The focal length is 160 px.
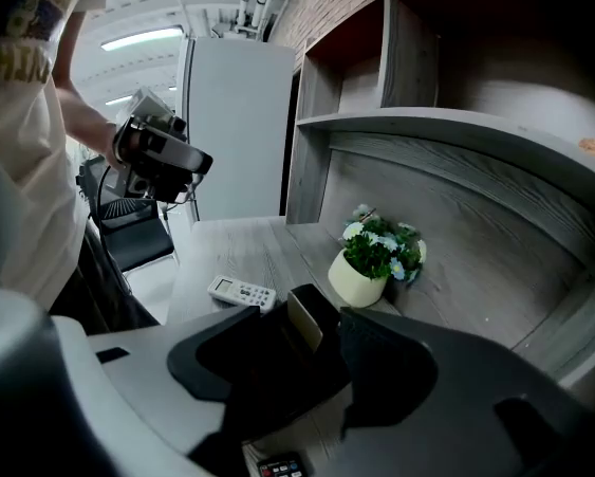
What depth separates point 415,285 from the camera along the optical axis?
27.1 cm

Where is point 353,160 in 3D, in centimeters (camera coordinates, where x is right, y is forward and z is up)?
(15.3, 39.3, 21.1)

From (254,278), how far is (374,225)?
276 mm

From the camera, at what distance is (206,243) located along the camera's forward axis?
0.428 m

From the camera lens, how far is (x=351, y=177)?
1.356 feet

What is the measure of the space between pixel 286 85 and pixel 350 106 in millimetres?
498

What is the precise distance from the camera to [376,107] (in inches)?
6.12

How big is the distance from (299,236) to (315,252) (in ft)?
0.290

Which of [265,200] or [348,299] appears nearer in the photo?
[348,299]

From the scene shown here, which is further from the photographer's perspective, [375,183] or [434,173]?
[375,183]

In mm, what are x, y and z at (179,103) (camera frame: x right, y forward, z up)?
(-541, 485, 612)

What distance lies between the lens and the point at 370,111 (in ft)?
0.546

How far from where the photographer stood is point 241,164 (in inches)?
29.93

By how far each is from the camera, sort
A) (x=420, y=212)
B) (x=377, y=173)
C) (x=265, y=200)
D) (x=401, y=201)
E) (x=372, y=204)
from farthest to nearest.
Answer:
(x=265, y=200)
(x=372, y=204)
(x=377, y=173)
(x=401, y=201)
(x=420, y=212)

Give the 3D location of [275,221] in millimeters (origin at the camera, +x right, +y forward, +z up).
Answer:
(-82, 585, 63)

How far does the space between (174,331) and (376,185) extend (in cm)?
40.2

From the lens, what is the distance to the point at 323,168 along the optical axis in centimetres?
50.2

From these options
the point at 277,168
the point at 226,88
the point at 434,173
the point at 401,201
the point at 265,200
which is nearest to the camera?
the point at 434,173

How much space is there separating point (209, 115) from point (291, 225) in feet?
2.145

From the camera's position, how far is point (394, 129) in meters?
0.205

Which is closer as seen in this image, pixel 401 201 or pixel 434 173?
pixel 434 173

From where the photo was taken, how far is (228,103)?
571mm

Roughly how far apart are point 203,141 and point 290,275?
0.752 metres
